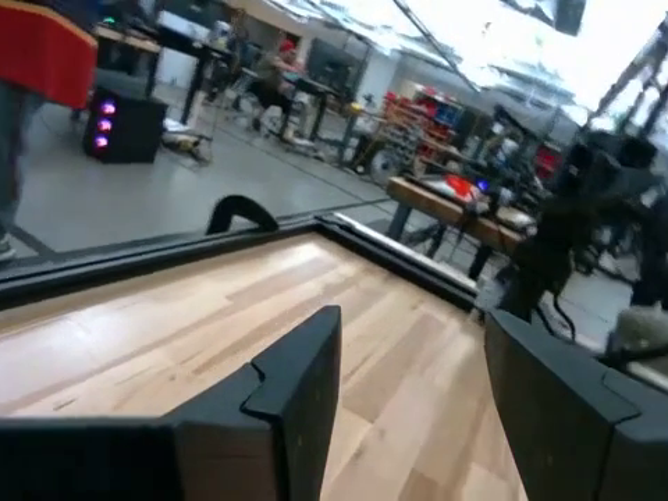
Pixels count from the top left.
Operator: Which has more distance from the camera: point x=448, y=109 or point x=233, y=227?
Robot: Point x=448, y=109
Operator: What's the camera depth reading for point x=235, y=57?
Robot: 5.03 m
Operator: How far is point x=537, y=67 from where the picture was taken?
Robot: 4.44 m
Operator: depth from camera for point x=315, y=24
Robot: 5.09 m
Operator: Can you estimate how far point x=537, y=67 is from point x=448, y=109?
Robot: 0.98 m
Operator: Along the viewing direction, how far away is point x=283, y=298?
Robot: 0.53 m
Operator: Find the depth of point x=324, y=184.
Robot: 5.04 m
